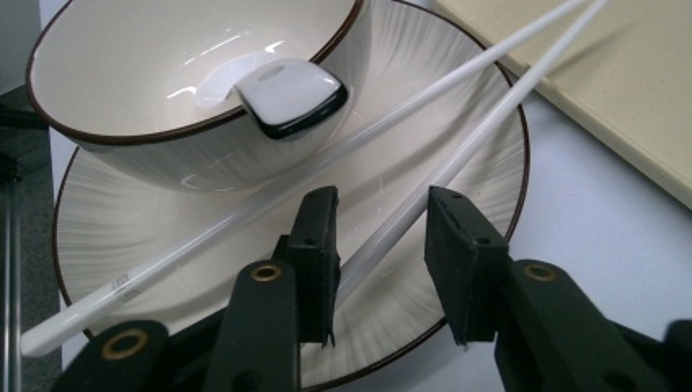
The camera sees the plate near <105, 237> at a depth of 144 mm.
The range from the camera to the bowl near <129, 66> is 140 mm.
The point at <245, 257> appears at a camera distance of 141 mm.
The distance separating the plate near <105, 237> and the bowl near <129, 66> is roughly 70 mm.
